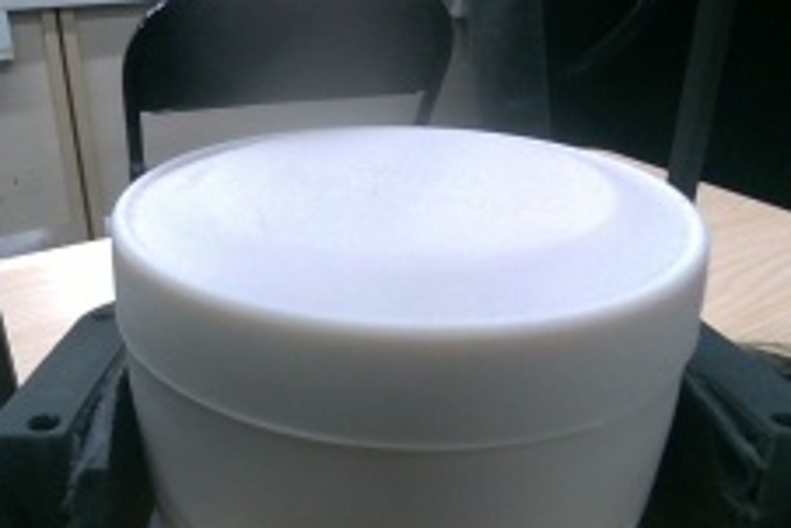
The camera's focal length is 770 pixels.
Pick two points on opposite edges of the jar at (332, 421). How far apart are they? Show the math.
Physical span: about 4.9 cm
Edge pixels: (141, 421), (670, 421)
Span in pixels = 670 - 141 = 529 px
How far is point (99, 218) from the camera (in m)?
1.59
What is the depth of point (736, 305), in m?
0.43
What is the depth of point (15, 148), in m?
1.46
